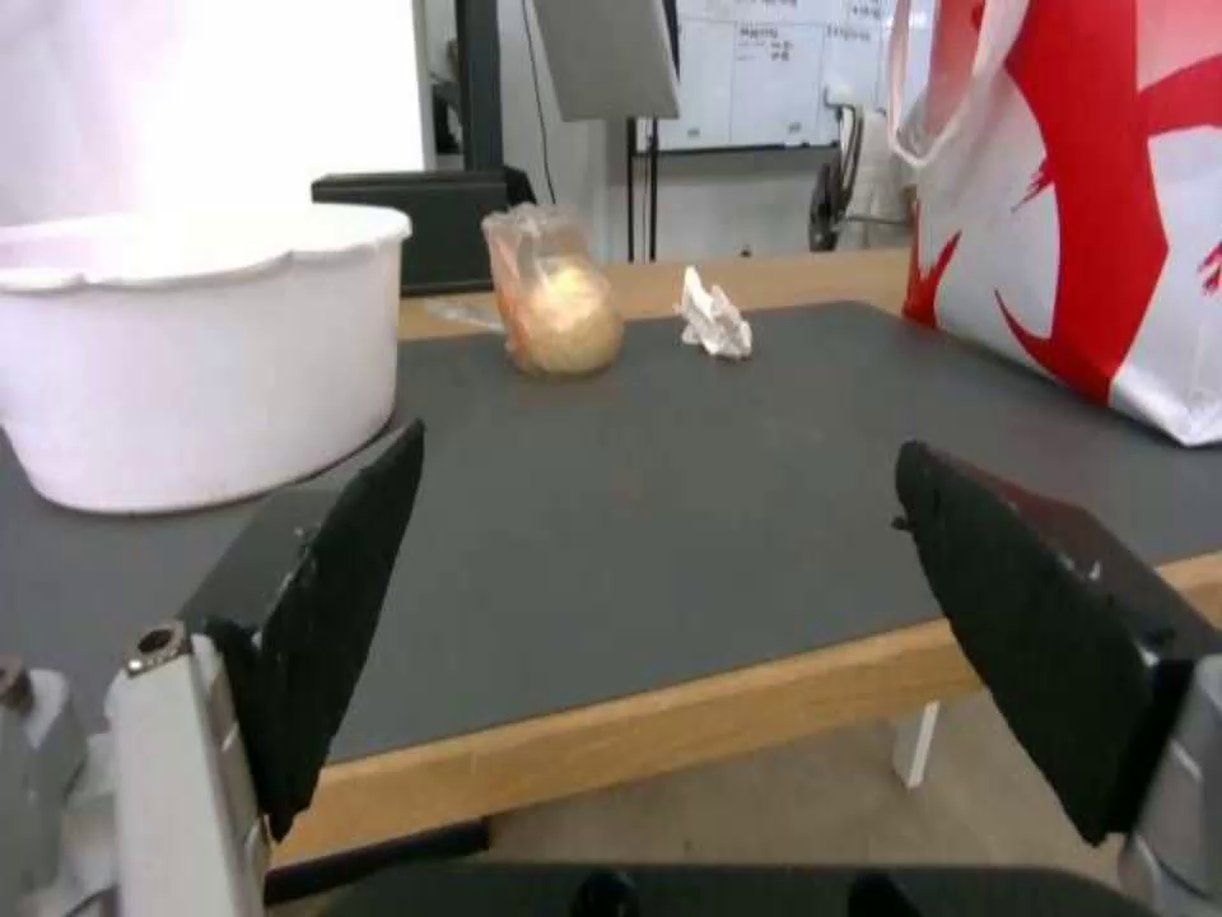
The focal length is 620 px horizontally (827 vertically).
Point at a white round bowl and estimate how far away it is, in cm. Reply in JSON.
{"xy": [191, 362], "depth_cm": 27.0}
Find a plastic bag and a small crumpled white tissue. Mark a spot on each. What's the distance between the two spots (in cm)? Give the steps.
Plastic bag: at (550, 306), depth ≈ 43.6 cm
Small crumpled white tissue: at (716, 320), depth ≈ 47.1 cm
Gap in the image plane ≈ 12.2 cm
Depth gap = 47.1 - 43.6 = 3.5 cm
Distance = √(gap in the image plane² + depth gap²) = √(12.2² + 3.5²) = 12.7 cm
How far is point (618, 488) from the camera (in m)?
0.323
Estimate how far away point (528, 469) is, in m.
0.339
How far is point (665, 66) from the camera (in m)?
1.779
